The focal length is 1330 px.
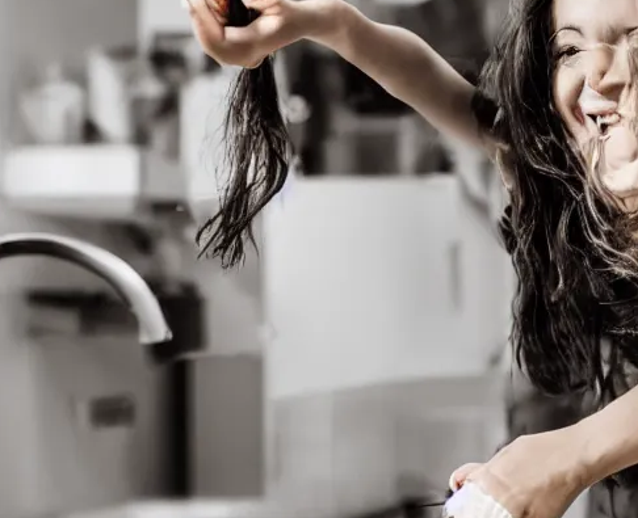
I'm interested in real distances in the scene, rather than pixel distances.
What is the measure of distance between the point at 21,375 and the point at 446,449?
460 millimetres

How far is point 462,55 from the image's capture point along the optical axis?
1425 millimetres

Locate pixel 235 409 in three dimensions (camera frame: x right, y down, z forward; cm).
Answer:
(-9, 16, 145)

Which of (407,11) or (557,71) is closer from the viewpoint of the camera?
(557,71)

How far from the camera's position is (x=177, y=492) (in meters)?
1.44

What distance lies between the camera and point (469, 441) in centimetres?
143

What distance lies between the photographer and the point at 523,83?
0.90 metres

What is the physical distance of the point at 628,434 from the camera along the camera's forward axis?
2.21 feet

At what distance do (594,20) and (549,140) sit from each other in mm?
82

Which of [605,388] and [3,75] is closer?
[605,388]

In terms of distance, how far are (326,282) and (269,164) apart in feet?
1.82

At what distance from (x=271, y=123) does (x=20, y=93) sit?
482mm

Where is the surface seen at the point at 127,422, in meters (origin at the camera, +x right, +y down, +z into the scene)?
(-0.20, 0.17, 1.40)

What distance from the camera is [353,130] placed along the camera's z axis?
4.80 ft

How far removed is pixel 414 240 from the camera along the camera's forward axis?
1464 mm

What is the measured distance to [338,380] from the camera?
4.78 ft

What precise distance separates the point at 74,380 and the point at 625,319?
64 cm

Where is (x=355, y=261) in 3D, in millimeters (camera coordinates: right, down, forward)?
(39, 3, 1464)

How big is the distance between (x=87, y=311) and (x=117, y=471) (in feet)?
0.58

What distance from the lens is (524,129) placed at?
35.5 inches

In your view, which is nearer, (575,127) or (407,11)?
(575,127)
